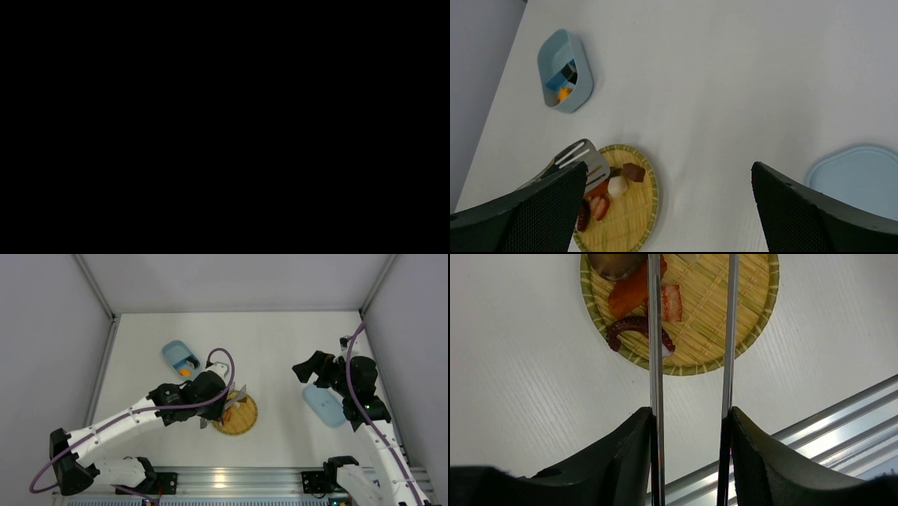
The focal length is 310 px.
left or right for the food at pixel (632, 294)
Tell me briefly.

It's left for the food at pixel (632, 294).

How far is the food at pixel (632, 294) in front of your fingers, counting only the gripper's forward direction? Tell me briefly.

I'd say 0.139m.

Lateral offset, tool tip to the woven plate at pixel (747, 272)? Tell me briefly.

Just about 0.053m to the right.

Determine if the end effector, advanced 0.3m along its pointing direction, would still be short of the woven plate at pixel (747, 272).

nope

